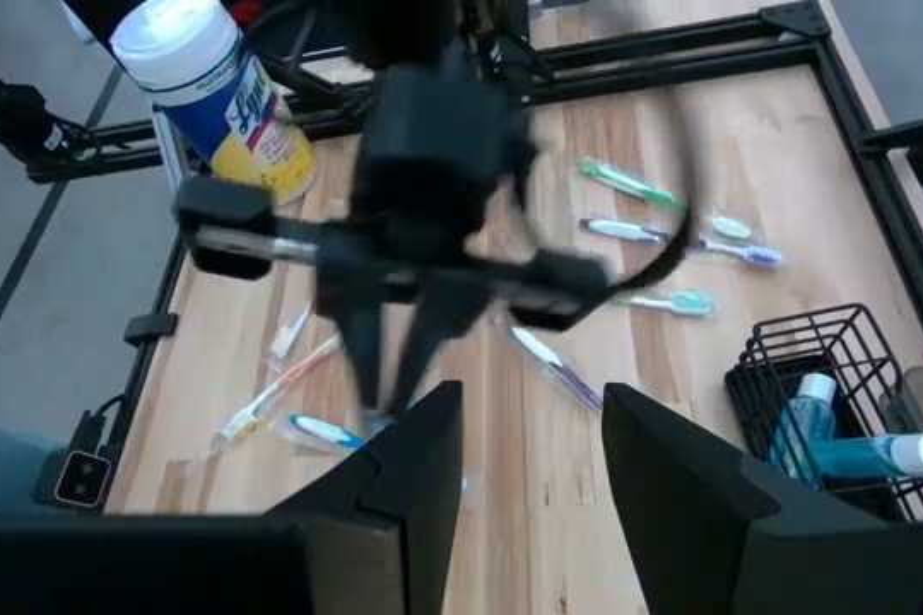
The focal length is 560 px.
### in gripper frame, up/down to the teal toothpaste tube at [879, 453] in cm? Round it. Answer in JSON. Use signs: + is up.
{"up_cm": -14}

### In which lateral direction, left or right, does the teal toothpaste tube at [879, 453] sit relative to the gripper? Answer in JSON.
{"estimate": "right"}

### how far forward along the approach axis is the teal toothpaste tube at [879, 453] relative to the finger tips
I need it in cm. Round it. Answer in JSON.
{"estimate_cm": 18}

